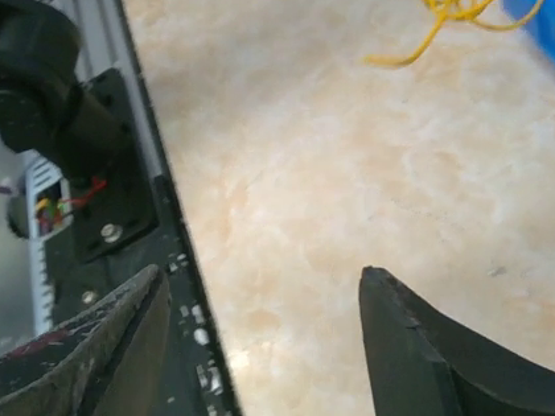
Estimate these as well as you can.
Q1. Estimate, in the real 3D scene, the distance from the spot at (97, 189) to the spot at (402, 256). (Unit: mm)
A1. Approximately 256 mm.

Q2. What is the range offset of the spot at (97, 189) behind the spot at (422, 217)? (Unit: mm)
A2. Approximately 117 mm.

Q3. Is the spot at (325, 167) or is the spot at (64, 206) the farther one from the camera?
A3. The spot at (64, 206).

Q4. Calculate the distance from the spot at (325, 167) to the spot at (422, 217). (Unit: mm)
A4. Approximately 80 mm.

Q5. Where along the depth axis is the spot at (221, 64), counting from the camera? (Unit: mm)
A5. Approximately 493 mm.

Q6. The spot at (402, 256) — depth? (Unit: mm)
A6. Approximately 339 mm.

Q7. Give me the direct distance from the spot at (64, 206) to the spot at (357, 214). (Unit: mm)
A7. Approximately 253 mm.

